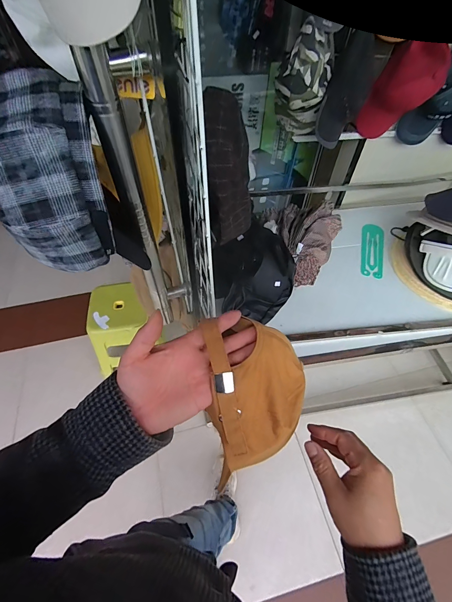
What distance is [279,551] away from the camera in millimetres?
1038

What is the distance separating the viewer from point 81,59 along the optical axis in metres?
0.287

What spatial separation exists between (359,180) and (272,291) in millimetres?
644

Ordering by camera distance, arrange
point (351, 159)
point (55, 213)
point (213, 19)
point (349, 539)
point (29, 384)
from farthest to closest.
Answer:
point (29, 384)
point (351, 159)
point (213, 19)
point (55, 213)
point (349, 539)

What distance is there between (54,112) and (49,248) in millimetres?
141

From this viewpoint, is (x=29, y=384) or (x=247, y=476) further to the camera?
(x=29, y=384)

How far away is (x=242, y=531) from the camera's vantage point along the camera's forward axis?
109.4 centimetres

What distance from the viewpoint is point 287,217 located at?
103.6 cm

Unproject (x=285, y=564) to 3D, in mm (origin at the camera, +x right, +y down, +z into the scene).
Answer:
(203, 898, 1010)

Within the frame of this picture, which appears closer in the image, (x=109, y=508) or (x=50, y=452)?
(x=50, y=452)

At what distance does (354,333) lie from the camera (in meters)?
0.875

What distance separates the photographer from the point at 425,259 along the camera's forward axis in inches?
36.84

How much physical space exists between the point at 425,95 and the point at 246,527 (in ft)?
4.867

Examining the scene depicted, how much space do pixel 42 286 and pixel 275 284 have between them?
1614 mm

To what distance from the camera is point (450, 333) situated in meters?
0.841

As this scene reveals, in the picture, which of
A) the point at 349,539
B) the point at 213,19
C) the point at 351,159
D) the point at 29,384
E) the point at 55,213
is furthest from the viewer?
the point at 29,384

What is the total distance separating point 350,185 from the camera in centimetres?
115.3

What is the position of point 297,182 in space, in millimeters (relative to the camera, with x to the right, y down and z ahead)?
(340, -561, 1406)

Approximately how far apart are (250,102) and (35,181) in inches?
40.15

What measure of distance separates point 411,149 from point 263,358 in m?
1.158

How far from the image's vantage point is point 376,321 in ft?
2.908

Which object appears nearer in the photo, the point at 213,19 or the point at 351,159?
the point at 213,19

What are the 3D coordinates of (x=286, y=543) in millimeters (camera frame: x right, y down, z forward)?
(214, 855, 1045)
